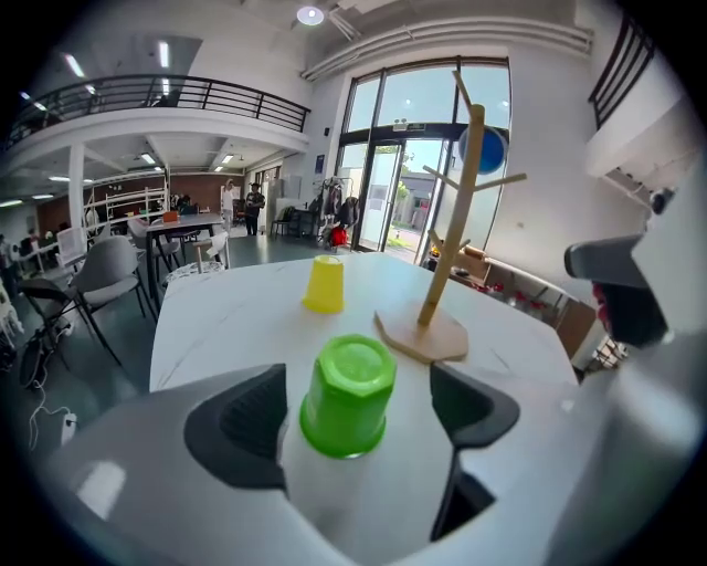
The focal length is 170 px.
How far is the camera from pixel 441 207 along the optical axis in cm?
255.0

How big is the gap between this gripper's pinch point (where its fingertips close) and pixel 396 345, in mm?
115

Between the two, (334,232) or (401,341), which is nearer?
(401,341)

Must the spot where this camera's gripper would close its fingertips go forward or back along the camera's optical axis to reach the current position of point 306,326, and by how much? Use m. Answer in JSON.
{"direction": "forward", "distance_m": 0.114}

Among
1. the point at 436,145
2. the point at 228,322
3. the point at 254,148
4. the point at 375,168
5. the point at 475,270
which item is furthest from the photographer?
the point at 254,148

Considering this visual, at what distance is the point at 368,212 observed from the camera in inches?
136.59

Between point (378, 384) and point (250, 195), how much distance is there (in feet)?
18.053

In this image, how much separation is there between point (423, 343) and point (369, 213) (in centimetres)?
361.3

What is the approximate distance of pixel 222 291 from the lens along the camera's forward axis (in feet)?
0.835

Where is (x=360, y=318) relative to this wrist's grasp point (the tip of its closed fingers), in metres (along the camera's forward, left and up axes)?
(0.153, 0.005, -0.006)

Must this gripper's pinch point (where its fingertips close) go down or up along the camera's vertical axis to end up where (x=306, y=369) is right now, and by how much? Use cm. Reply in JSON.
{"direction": "down", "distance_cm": 4.1}

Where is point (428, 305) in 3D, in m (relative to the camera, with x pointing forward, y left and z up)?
(0.247, -0.108, -0.037)

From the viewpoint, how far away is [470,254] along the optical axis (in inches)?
79.08

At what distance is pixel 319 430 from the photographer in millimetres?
81

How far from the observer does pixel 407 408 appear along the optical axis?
5.38 inches

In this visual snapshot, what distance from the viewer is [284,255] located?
297.9 cm

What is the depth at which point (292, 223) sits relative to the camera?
4133mm

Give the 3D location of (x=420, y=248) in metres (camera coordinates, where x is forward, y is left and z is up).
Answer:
(2.894, -1.118, 0.616)

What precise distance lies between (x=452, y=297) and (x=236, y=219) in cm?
671.7

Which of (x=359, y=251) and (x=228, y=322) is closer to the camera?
(x=228, y=322)

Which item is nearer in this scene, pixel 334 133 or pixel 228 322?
pixel 228 322

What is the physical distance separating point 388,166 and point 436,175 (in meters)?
3.518

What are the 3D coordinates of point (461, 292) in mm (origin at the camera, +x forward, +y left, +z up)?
(455, -308, -31)

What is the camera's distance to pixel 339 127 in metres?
3.183

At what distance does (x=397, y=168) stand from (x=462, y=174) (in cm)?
338.7

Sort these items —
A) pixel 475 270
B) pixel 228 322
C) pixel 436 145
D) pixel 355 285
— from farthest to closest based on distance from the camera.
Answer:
pixel 436 145 → pixel 475 270 → pixel 355 285 → pixel 228 322

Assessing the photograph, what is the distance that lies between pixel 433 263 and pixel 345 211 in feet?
6.933
